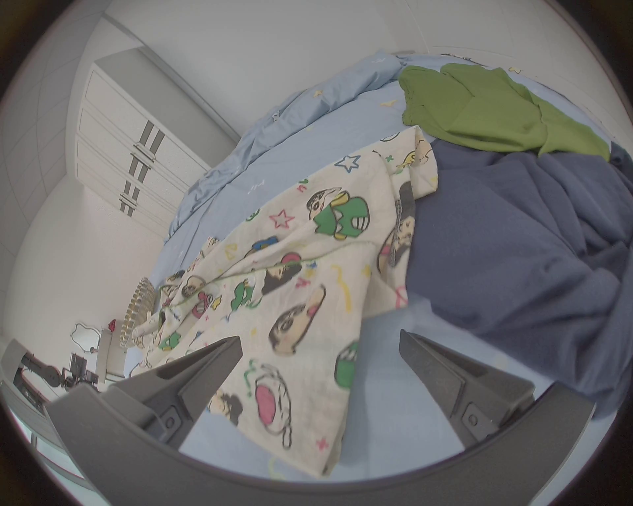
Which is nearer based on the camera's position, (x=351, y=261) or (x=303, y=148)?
(x=351, y=261)

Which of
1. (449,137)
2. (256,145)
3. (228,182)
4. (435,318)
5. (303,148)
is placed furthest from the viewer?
(228,182)

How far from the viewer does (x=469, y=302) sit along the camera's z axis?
0.064 meters

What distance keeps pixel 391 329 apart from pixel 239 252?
0.596 ft

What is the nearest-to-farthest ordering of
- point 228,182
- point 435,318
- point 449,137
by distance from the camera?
point 435,318
point 449,137
point 228,182

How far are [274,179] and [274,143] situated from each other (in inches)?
9.92

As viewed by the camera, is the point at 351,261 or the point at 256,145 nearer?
the point at 351,261

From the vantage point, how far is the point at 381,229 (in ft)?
0.406

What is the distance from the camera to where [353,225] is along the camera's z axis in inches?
5.35

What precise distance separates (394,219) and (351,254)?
44mm

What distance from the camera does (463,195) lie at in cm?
9.5

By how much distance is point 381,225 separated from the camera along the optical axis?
0.124 m

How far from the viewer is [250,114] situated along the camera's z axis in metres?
1.172

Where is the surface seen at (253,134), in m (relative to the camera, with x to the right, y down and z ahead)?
(-0.244, -0.462, 0.562)

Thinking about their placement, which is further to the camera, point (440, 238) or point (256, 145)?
point (256, 145)

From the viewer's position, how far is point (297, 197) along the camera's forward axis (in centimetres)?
19.1

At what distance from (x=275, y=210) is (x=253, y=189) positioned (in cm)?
22.1

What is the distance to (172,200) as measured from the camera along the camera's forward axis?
4.344 ft

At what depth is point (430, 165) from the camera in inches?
4.92

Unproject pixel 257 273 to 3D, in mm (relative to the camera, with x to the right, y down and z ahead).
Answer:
(-65, 23, 186)

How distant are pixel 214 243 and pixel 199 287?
0.146 metres

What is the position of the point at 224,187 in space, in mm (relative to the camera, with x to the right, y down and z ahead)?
(-355, -255, 591)

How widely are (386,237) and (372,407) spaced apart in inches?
4.52
